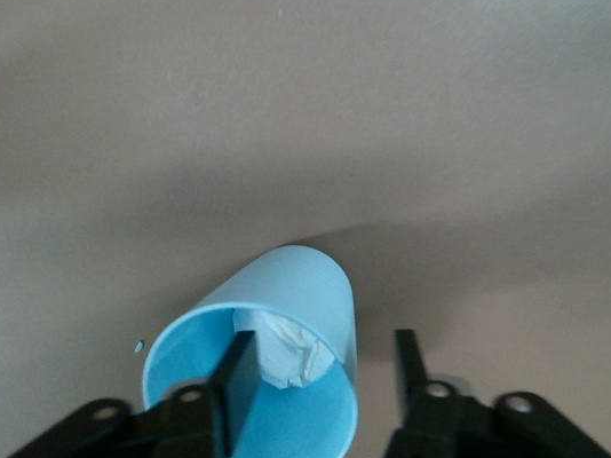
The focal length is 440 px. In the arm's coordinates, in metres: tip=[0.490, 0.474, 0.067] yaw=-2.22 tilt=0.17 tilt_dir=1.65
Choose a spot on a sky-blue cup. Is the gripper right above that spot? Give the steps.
Sky-blue cup: at (298, 283)
Spot straight below the gripper: (343, 293)
Error right in the picture ≈ -0.012 m
Error up in the picture ≈ 0.021 m
Picture right, in the arm's axes = (cos(yaw), sin(yaw)) = (cos(-2.22), sin(-2.22)) = (-0.605, -0.797)
Picture up, in the arm's axes = (-sin(yaw), cos(yaw)) = (0.797, -0.605)
Move = error right · picture right + error up · picture up = -0.012 · (-0.605, -0.797) + 0.021 · (0.797, -0.605) = (0.024, -0.003) m
Goal = tip + move = (0.490, 0.474) + (0.024, -0.003) = (0.514, 0.471) m
Length of the move = √(0.024² + (-0.003)²) = 0.024 m
Lined up (within 0.02 m)? 0.024 ≥ 0.02, so no
